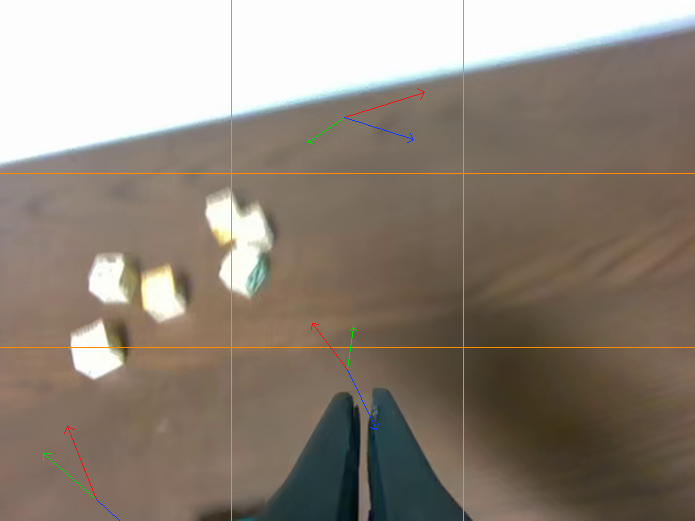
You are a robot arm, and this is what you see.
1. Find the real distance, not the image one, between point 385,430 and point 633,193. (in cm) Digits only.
49.6
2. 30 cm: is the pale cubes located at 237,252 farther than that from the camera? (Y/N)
Y.
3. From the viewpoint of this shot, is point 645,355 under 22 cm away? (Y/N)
N.
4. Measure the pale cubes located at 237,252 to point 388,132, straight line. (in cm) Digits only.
24.1
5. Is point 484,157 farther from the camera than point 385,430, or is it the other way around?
point 484,157
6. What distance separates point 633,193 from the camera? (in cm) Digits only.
47.1
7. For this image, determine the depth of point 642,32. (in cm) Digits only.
60.5
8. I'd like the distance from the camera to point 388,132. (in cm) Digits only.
56.9
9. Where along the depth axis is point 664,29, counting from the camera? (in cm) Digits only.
60.5
